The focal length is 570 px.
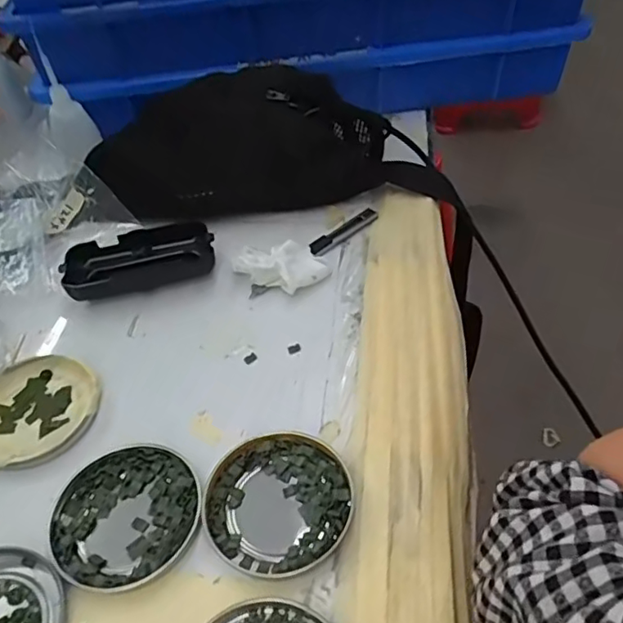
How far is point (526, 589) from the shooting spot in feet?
0.621

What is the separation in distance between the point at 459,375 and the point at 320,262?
5.14 inches

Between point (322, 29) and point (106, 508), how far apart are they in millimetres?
446

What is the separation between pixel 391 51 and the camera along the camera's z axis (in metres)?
0.549

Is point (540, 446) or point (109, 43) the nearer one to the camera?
point (109, 43)

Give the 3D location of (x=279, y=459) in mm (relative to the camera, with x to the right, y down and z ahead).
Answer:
(-18, 84, 325)

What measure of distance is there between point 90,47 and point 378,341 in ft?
1.227

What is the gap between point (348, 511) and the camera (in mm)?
297

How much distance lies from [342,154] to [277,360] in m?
0.190

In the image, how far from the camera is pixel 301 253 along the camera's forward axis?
0.425m

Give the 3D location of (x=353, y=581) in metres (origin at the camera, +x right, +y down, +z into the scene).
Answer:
(0.021, 0.132, 0.279)

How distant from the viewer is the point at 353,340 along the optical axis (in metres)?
0.385

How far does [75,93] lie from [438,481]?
1.522 feet

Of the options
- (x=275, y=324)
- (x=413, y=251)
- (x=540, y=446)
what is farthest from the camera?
(x=540, y=446)

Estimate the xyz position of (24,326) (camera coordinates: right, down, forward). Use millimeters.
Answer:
(-208, 11, 414)

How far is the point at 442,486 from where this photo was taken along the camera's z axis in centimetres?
30.8

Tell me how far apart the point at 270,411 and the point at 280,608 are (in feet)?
0.373

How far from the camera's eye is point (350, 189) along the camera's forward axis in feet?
1.592

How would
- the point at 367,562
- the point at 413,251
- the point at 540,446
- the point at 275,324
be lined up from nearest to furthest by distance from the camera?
the point at 367,562 → the point at 275,324 → the point at 413,251 → the point at 540,446

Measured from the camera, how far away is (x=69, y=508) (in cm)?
31.3

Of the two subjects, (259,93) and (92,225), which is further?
(92,225)

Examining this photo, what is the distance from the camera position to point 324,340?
39.2 cm

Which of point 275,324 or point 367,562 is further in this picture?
point 275,324
